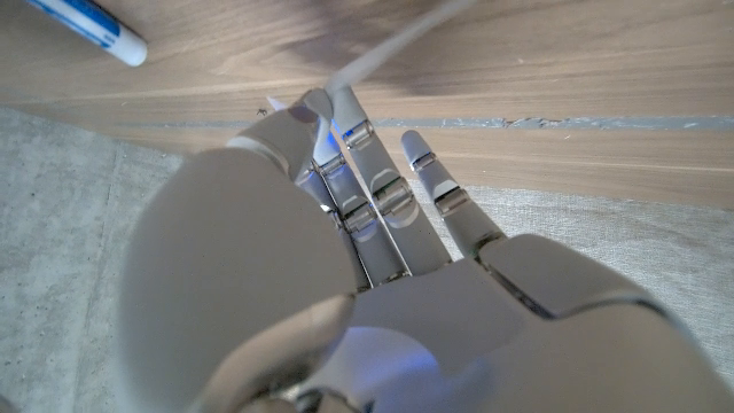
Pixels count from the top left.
Compared with the spot at pixel x=482, y=113, is the spot at pixel x=328, y=192 closer to the camera?
Options: Yes | No
Answer: Yes
Of the spot at pixel x=602, y=170 and the spot at pixel x=582, y=234, which is a longer way from the camera?
Options: the spot at pixel x=582, y=234 | the spot at pixel x=602, y=170
Answer: the spot at pixel x=582, y=234
Work out how far the spot at pixel x=557, y=251 is from the camera's viewpoint.
Options: 9.5 in | 2.7 in | 1.4 in | 5.0 in
Answer: 2.7 in
Not the pixel distance, the real one: how far is the spot at pixel x=557, y=251 from the spot at pixel x=69, y=32?
Options: 3.6 in | 12.6 in | 6.7 in | 23.5 in
Answer: 12.6 in
the spot at pixel x=445, y=108 further than 20 in from cam
Options: Yes | No
Answer: No
